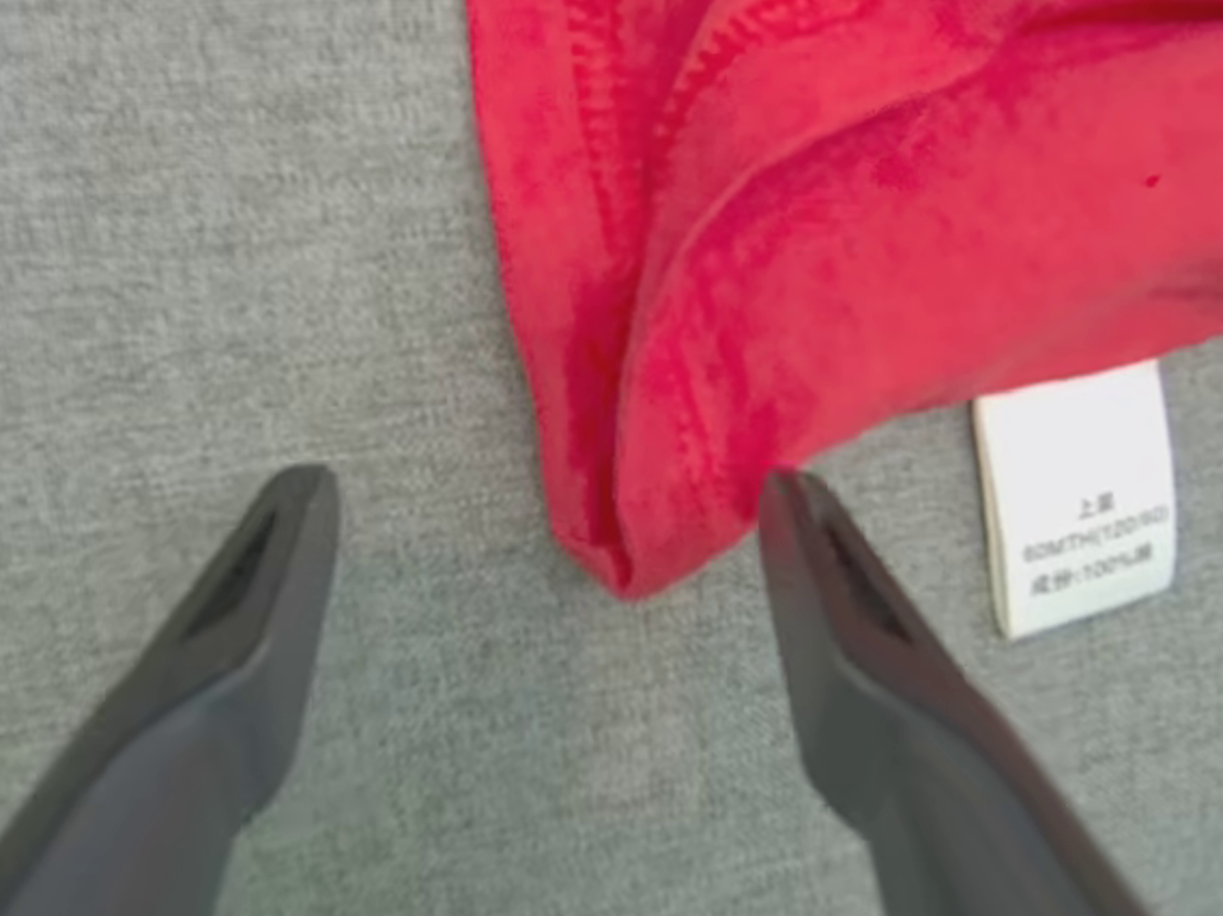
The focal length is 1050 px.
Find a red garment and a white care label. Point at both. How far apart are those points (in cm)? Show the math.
Red garment: at (1077, 33), depth ≈ 12.9 cm
White care label: at (1077, 463), depth ≈ 13.8 cm
Difference in the image plane ≈ 5.4 cm
Depth difference = 13.8 - 12.9 = 0.9 cm
Straight-line distance = sqrt(difference in the image plane^2 + depth difference^2) = sqrt(5.4^2 + 0.9^2) = 5.5 cm
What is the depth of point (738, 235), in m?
0.117
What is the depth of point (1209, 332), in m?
0.141
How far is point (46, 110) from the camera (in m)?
0.109
